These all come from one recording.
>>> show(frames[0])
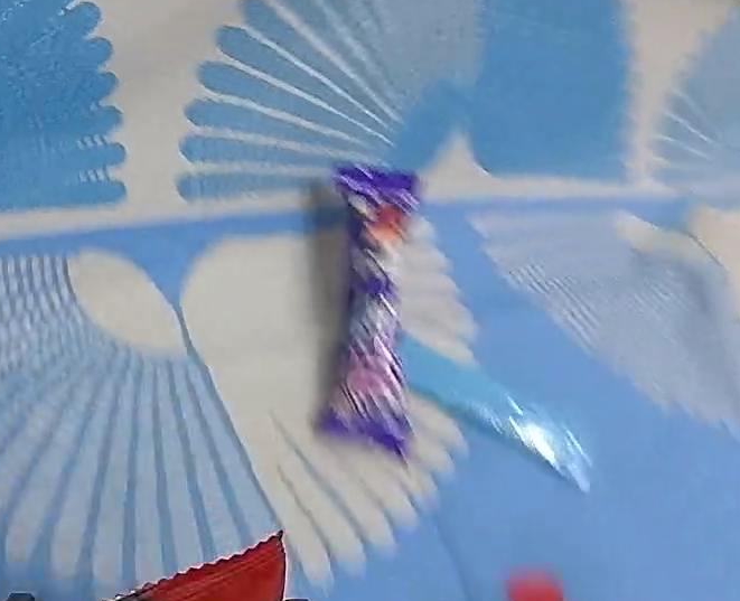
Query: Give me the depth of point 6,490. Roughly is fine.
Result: 25 cm
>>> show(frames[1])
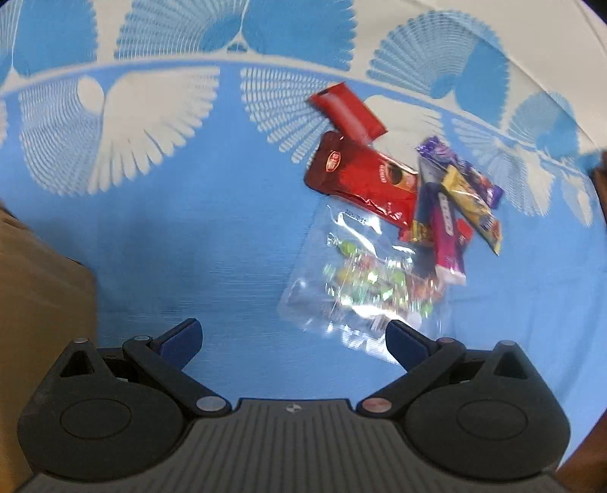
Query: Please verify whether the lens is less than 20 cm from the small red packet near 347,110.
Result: No
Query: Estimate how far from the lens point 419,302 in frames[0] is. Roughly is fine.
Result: 36 cm
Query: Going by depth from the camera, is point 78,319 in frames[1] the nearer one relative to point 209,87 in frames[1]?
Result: Yes
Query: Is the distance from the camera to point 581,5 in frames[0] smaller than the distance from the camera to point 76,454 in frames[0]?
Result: No
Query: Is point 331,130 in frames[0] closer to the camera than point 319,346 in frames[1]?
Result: No
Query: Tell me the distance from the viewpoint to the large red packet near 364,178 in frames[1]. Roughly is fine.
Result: 26 cm
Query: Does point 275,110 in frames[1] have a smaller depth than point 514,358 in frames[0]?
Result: Yes
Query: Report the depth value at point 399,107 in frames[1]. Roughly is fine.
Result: 31 cm
